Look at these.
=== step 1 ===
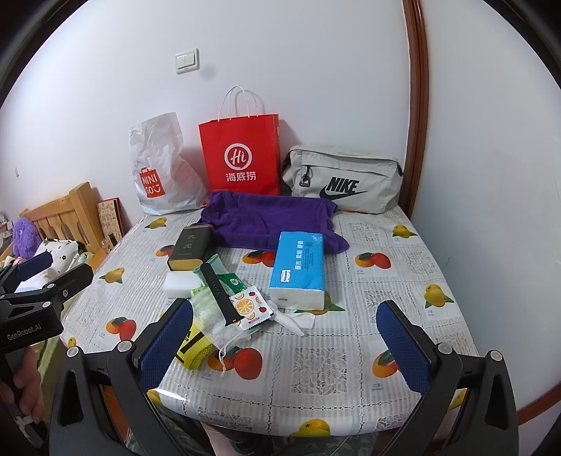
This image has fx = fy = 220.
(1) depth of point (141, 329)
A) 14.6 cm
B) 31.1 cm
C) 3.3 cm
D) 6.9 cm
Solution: B
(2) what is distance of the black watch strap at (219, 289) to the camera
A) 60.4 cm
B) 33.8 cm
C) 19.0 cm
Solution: B
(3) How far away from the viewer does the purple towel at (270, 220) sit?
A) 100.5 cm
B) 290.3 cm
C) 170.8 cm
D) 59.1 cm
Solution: D
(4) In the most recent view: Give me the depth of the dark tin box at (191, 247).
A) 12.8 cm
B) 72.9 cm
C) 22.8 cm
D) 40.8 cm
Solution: D
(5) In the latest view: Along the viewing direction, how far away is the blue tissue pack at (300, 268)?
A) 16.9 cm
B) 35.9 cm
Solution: B
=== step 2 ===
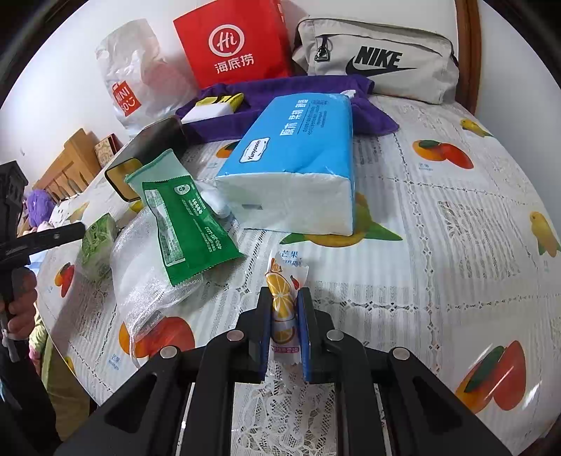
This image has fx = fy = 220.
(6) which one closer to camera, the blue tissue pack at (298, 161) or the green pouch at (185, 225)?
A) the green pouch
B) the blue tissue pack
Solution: B
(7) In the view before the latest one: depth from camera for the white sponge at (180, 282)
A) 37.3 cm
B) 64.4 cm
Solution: A
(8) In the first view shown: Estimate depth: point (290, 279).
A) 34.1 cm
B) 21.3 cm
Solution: A
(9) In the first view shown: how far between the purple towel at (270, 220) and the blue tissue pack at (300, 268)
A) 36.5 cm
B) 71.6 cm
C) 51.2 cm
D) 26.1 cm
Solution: D
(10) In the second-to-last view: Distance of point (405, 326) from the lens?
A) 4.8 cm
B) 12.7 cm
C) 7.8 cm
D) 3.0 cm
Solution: C
